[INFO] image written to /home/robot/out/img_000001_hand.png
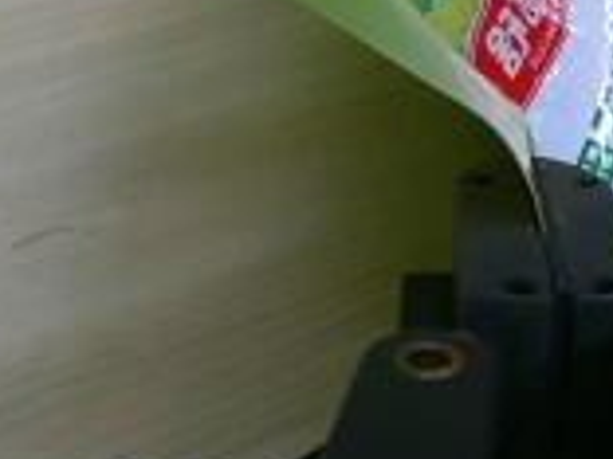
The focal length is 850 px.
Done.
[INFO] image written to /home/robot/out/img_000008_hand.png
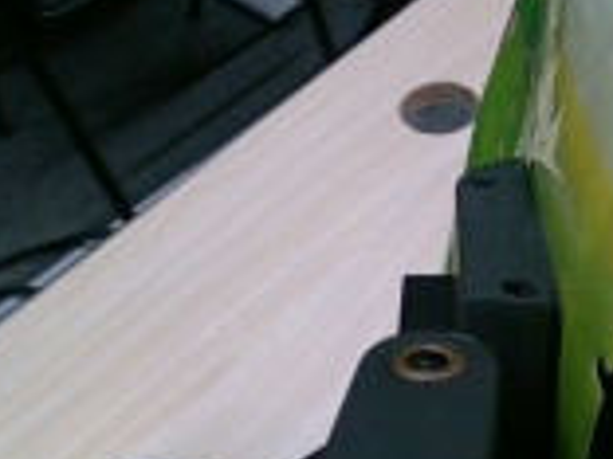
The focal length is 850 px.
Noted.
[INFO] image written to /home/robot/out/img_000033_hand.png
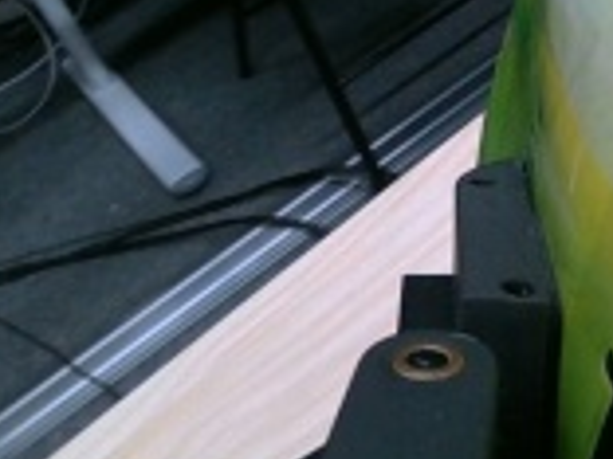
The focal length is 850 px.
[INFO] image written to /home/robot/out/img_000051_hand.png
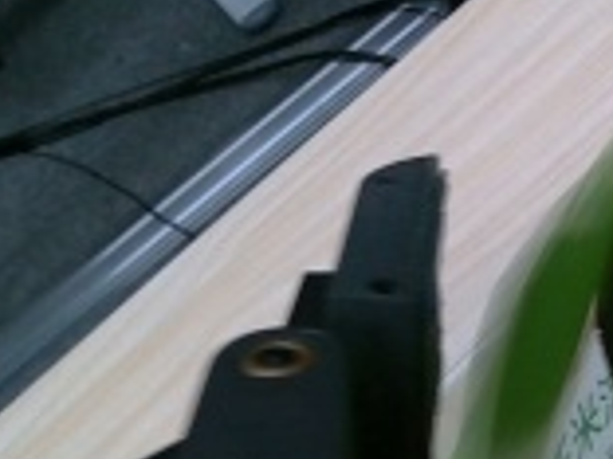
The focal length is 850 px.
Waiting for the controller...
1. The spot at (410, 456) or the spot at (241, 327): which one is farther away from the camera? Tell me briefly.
The spot at (241, 327), it's more distant.
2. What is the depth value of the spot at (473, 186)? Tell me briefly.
The depth is 34 cm.
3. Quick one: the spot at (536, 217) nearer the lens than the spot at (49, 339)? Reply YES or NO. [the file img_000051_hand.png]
YES
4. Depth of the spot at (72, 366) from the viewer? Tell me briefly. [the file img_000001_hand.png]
The depth is 13 cm.
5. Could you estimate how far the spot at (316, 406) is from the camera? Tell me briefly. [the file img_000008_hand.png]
Around 40 cm.
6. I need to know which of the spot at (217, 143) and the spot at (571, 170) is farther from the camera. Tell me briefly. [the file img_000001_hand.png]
It's the spot at (217, 143).
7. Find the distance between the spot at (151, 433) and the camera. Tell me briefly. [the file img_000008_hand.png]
The depth is 41 cm.
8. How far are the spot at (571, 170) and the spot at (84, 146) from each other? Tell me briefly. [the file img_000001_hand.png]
8 cm
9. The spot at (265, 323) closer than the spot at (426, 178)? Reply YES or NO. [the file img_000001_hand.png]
YES
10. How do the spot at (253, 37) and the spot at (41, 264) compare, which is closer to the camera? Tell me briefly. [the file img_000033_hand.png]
I'd say the spot at (41, 264).
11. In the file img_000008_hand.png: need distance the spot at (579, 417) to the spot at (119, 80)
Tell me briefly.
About 163 cm, straight-line.
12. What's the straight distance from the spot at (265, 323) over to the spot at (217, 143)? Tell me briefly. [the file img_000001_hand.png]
Around 3 cm, point to point.
